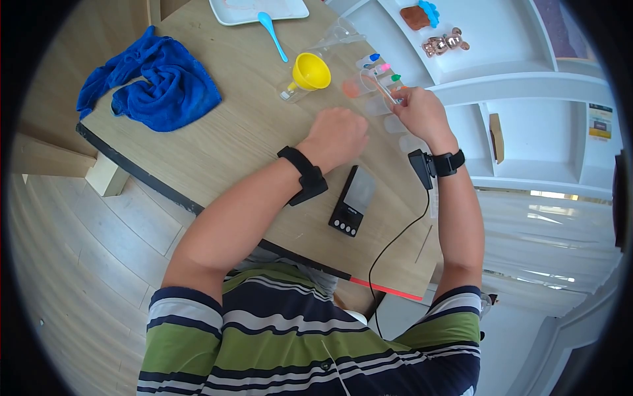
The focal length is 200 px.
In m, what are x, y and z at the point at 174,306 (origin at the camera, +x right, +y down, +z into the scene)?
(-0.148, 0.109, 0.149)

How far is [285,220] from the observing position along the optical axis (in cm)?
34.6

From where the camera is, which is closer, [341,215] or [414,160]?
[414,160]

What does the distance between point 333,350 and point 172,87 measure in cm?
41.4

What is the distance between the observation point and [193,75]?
0.745 feet

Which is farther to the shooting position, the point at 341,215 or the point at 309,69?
the point at 341,215

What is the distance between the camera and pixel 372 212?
0.470 m

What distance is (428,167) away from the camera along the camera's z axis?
11.94 inches

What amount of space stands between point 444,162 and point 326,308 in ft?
1.074

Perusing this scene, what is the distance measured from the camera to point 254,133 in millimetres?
312

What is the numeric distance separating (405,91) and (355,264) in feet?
1.269

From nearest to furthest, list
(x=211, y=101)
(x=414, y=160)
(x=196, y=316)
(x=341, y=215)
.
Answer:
1. (x=196, y=316)
2. (x=211, y=101)
3. (x=414, y=160)
4. (x=341, y=215)

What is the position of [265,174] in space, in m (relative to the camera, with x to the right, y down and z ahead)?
(-0.069, -0.033, 0.257)

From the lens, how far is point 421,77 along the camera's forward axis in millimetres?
1113

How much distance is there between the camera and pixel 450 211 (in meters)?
0.292

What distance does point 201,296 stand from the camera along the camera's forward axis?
18.0 cm

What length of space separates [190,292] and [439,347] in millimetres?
337

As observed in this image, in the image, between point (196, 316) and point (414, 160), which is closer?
point (196, 316)

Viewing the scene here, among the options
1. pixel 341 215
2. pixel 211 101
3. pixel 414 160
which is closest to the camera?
pixel 211 101

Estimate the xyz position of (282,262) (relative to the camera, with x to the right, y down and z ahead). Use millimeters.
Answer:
(-85, 147, 464)

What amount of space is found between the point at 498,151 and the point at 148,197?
6.343 ft

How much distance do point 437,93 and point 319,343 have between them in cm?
135.0

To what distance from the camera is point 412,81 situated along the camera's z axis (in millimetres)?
1157
